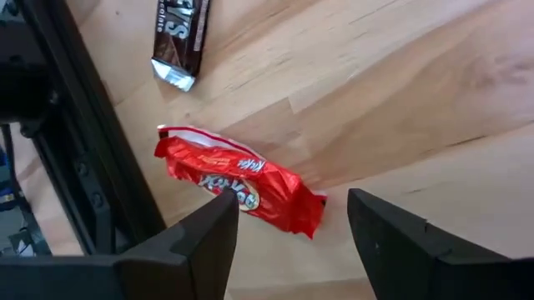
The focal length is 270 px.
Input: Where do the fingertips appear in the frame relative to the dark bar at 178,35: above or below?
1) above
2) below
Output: 2
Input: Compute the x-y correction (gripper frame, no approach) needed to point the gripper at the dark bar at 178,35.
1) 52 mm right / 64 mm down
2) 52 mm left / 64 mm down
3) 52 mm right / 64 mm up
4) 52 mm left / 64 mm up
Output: 4
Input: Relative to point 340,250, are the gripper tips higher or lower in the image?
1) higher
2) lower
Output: 1
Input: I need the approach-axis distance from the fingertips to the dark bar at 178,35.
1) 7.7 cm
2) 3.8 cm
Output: 2
